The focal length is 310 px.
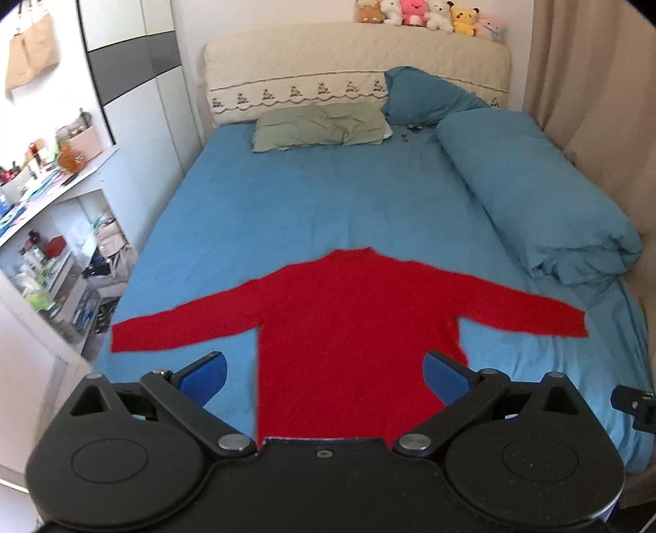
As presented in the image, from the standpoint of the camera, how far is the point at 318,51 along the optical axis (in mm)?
1279

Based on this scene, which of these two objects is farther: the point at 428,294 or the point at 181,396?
the point at 428,294

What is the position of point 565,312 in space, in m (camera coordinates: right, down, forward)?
(0.626, 0.080, 0.617)

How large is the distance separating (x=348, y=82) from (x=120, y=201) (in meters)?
1.27

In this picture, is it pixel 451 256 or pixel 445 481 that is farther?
pixel 451 256

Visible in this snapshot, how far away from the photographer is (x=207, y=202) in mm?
1034

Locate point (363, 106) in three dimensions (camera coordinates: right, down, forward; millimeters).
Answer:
(179, -870, 1324)

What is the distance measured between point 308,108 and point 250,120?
399mm

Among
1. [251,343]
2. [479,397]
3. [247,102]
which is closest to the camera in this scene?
[479,397]

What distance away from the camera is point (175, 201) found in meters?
1.04

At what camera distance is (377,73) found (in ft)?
4.43

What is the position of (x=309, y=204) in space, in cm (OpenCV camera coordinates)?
(-6.1, -26.1, 99.8)

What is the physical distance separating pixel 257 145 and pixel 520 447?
57.26 inches

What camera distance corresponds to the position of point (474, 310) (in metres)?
0.67

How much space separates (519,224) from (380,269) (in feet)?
1.39

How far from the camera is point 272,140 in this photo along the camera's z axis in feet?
4.21

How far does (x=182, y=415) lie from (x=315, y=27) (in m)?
1.79

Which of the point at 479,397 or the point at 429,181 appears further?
the point at 429,181

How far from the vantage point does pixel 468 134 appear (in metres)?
1.00

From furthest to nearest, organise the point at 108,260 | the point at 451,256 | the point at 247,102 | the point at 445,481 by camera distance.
the point at 247,102 > the point at 108,260 > the point at 451,256 > the point at 445,481

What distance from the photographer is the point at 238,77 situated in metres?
1.36

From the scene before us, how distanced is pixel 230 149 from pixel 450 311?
122.4cm

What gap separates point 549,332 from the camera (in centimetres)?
59.3
